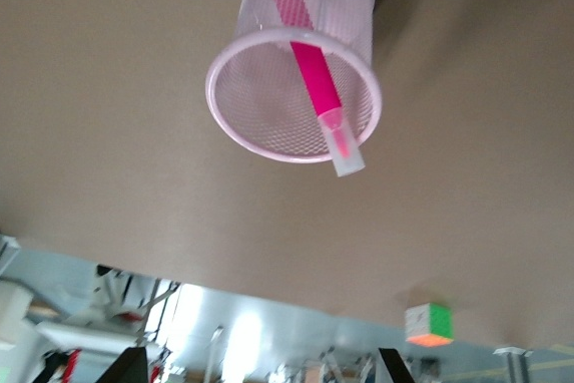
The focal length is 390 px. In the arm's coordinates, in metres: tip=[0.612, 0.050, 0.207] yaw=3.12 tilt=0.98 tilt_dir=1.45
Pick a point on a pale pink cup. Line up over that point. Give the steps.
Pale pink cup: pixel (285, 85)
Spot straight below the gripper: (311, 39)
Gap right in the image: about -0.013 m
Gap up in the image: about -0.002 m
Image right, in the arm's axes = (cos(yaw), sin(yaw)) = (cos(3.12), sin(3.12)) = (-1.000, 0.022)
Image up, in the arm's axes = (-sin(yaw), cos(yaw)) = (-0.022, -1.000)
Move = gap right * image right + gap up * image up = -0.013 * (-1.000, 0.022) + (-0.002) * (-0.022, -1.000) = (0.013, 0.002) m
New position = tip + move = (0.612, 0.050) + (0.013, 0.002) = (0.625, 0.052) m
Distance to move = sqrt(0.013^2 + 0.002^2) = 0.013 m
Lined up before the move (within 0.02 m)? 0.013 < 0.02, so yes
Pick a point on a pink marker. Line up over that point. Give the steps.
Pink marker: pixel (316, 76)
Spot straight below the gripper: (311, 39)
Gap right in the image: about 0.008 m
Gap up in the image: about 0.037 m, after correcting for the viewing angle (in raw pixels, the point is below the landing spot)
Image right, in the arm's axes = (cos(yaw), sin(yaw)) = (cos(3.12), sin(3.12)) = (-1.000, 0.022)
Image up, in the arm's axes = (-sin(yaw), cos(yaw)) = (-0.022, -1.000)
Move = gap right * image right + gap up * image up = 0.008 * (-1.000, 0.022) + 0.037 * (-0.022, -1.000) = (-0.009, -0.037) m
New position = tip + move = (0.612, 0.050) + (-0.009, -0.037) = (0.603, 0.013) m
Distance to move = sqrt((-0.009)^2 + (-0.037)^2) = 0.038 m
Lined up before the move (within 0.02 m)? 0.038 >= 0.02, so no
